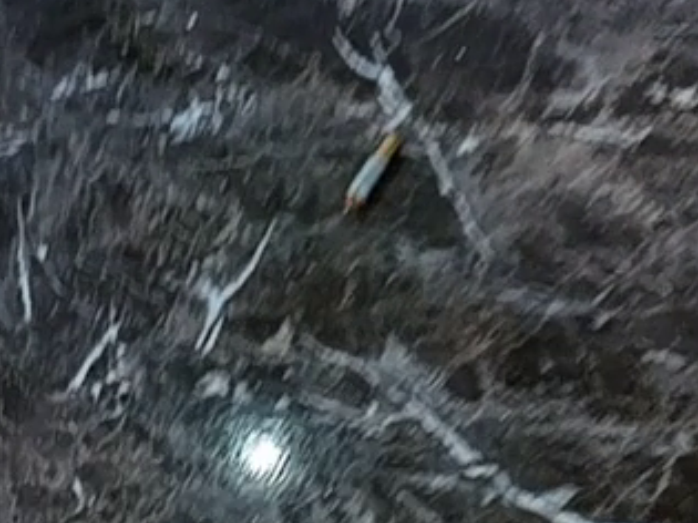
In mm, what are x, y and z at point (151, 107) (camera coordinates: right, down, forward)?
(-116, -90, 430)

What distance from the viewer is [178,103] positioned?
42.4cm

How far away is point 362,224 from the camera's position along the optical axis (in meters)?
0.35

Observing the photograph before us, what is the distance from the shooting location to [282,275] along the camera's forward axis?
350 millimetres

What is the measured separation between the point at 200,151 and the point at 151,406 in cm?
14.2

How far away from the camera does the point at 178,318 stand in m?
0.35

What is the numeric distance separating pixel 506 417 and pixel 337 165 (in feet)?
0.49

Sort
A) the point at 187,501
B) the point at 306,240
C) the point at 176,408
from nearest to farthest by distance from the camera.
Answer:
the point at 187,501
the point at 176,408
the point at 306,240

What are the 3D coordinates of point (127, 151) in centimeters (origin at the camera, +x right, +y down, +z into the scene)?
(-12.7, -6.2, 41.8)

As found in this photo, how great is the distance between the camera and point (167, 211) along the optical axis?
388mm

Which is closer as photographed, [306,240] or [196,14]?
[306,240]

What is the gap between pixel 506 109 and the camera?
357mm

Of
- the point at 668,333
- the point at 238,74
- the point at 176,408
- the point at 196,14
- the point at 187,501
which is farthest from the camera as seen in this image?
the point at 196,14

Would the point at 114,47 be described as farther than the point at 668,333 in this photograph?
Yes

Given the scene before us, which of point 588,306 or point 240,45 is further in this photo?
point 240,45

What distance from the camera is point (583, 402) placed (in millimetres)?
284

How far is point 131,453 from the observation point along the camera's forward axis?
1.075ft

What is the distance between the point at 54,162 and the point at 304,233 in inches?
7.10

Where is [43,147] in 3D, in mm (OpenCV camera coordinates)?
(-191, -70, 443)

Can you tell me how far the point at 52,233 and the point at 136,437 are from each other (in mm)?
140

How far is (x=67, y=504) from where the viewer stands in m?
0.32

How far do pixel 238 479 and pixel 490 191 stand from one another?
0.552 feet

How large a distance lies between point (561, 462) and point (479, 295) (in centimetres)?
7.9
